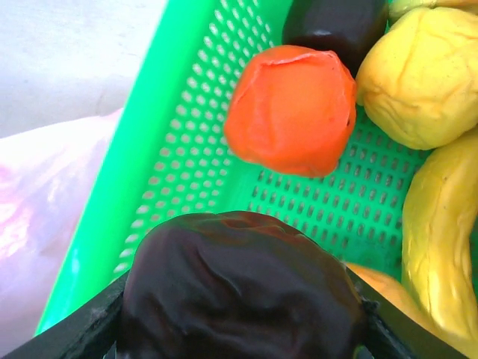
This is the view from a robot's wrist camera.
estimated width of the orange fruit located at 291,108	6.3 cm.
which farther the orange fruit located at 291,108 or the dark purple fruit located at 239,292	The orange fruit.
the banana located at 441,239 z distance from camera	14.6 cm.
real distance the yellow fruit located at 426,75 to the orange fruit located at 291,108	6.3 cm.
